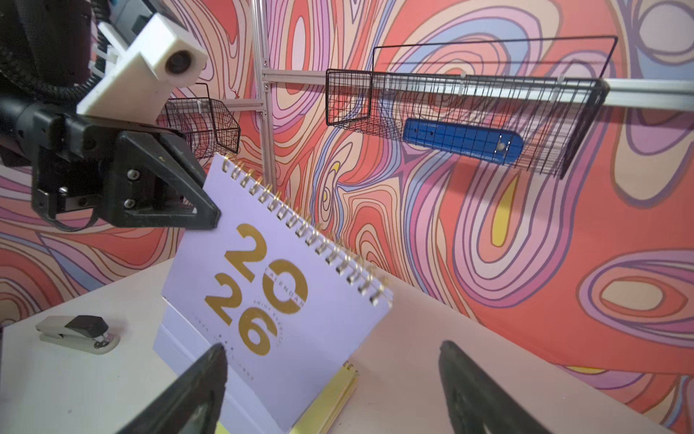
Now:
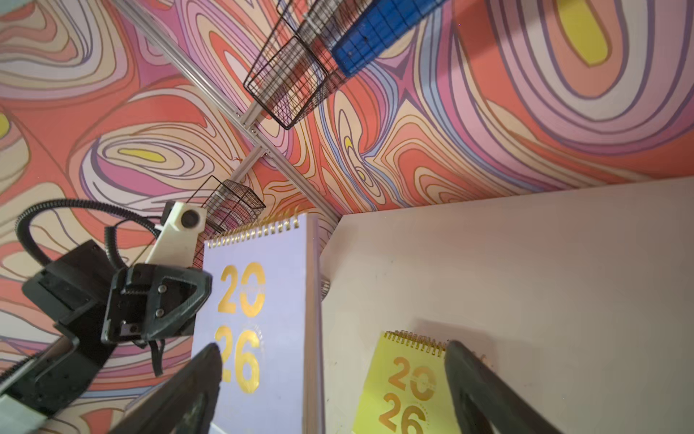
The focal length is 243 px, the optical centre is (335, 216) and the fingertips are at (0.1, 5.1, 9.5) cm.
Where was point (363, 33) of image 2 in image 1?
[436, 131]
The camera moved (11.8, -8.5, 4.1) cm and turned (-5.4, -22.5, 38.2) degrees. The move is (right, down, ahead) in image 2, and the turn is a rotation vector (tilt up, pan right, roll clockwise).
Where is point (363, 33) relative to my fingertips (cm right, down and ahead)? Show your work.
In image 1: (436, 131)
Lens distortion: small
With the camera's turn undone = (436, 131) rotated by (5.4, 22.5, -38.2) degrees = (462, -11)
Shift in x = 462 − 363 = 99 px
Pixels from centre = 462 − 335 = 127 px
Depth = (focal length × move right − pixels from centre × move ahead) / shift = (243 × 11.8 − 127 × 4.1) / 99 = (2867.4 − 520.7) / 99 = 2346.7 / 99 = 23.7 cm
Right of the camera ≈ 2.8 cm
Down from the camera ≈ -16.7 cm
From the fingertips = (right, down, depth) − fingertips = (2.8, -16.7, 23.7) − (0.1, 5.1, 9.5) = (2.7, -21.8, 14.2) cm
Between the fingers? no
